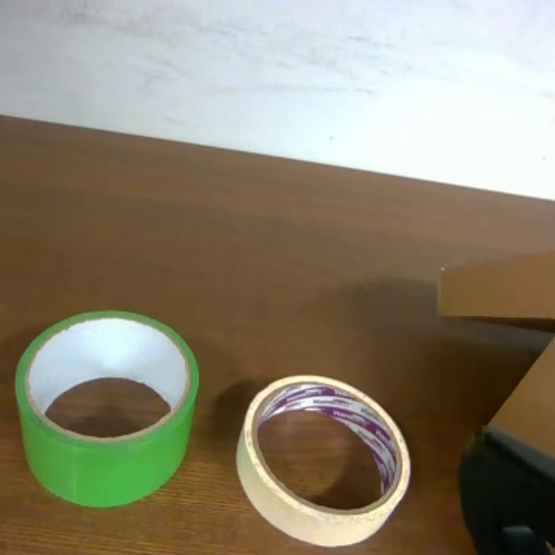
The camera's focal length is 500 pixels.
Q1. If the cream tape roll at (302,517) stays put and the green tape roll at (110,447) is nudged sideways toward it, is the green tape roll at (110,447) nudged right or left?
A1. Right.

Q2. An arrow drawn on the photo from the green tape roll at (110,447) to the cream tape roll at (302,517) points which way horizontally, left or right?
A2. Right.

